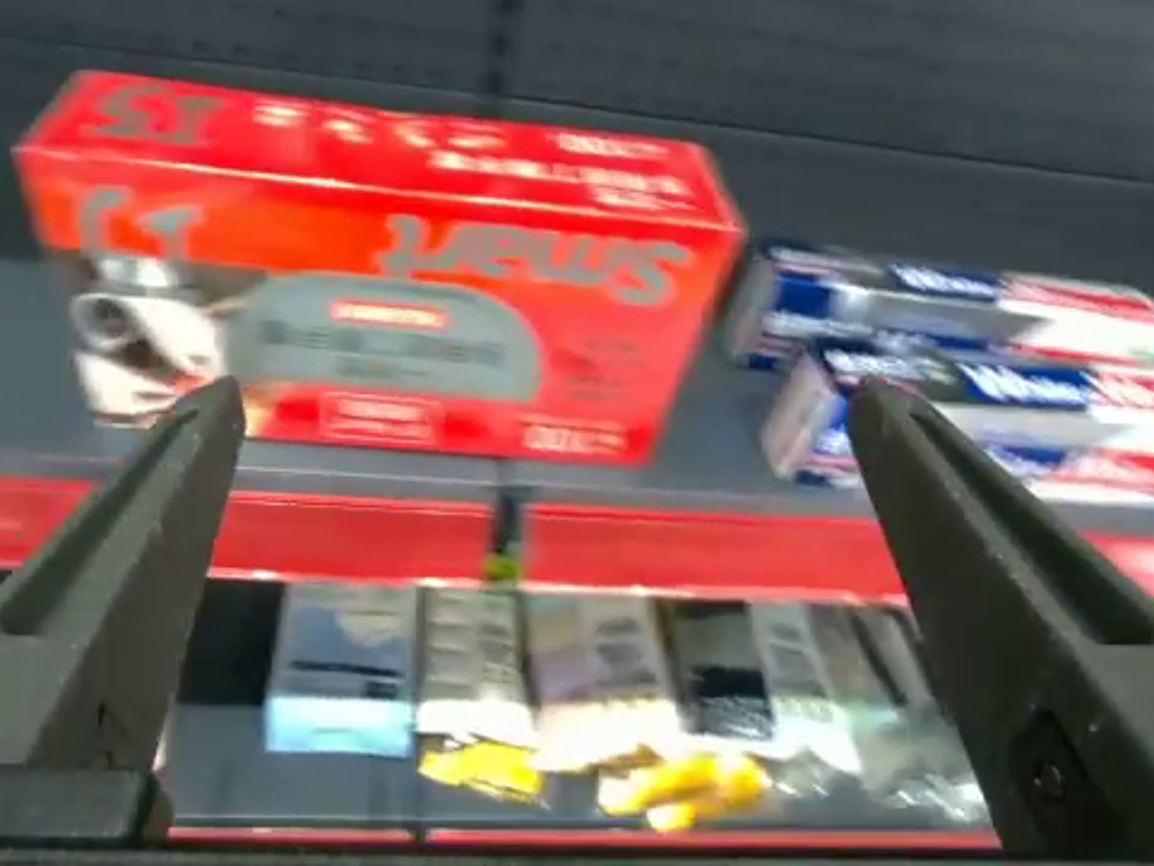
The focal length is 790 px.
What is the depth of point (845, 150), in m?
0.54
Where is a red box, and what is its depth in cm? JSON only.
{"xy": [443, 275], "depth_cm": 27.8}
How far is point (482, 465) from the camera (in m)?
0.34
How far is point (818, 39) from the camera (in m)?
0.50
